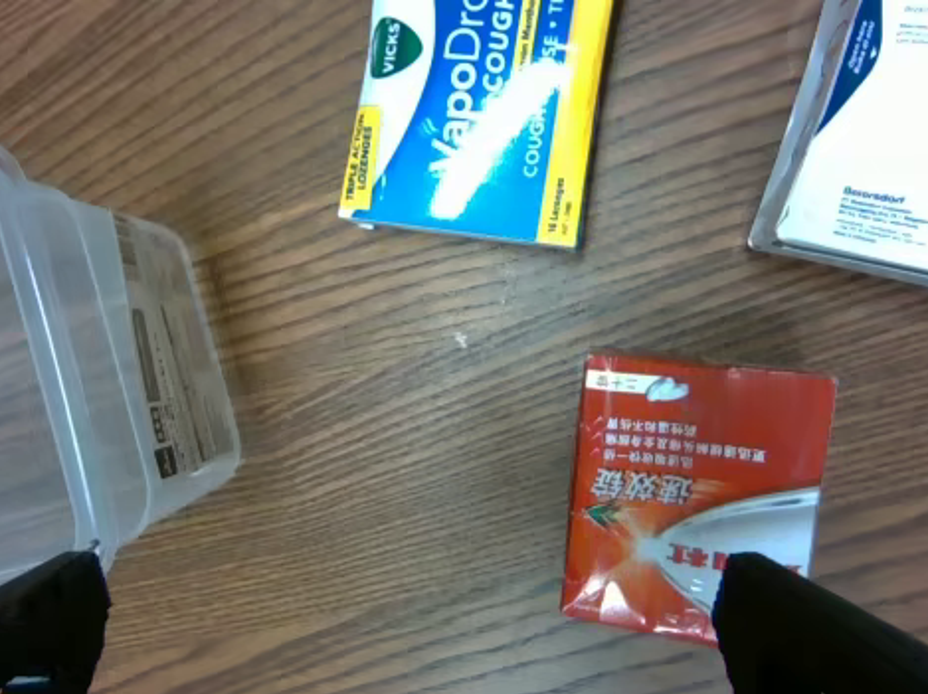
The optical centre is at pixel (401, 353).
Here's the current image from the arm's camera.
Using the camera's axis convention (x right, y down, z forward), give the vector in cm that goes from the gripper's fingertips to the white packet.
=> [13.7, -9.2, 7.3]
